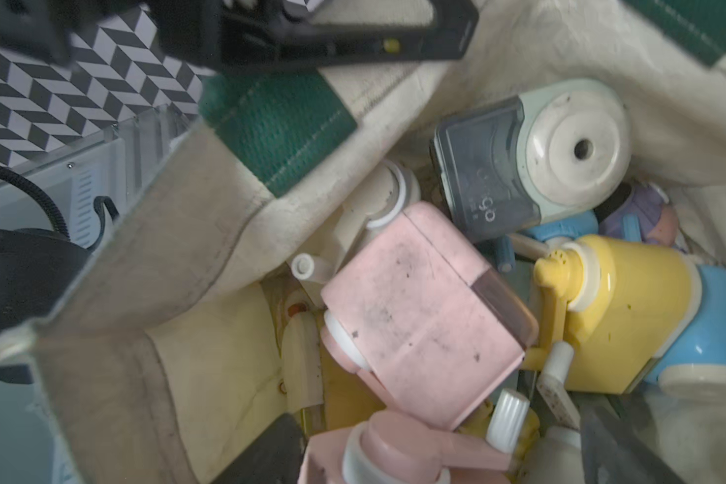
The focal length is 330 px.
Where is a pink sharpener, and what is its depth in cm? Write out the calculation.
Pixel: (429, 328)
Endpoints: (357, 254), (490, 392)
Size in pixels = √((490 − 357)² + (392 − 254)²) = 192 px
Real size ≈ 7.7 cm
Depth = focal length × real size / size in pixels = 330 × 7.7 / 192 = 13.2 cm
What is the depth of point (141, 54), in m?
0.415
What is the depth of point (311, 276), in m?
0.148
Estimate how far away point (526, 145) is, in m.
0.151
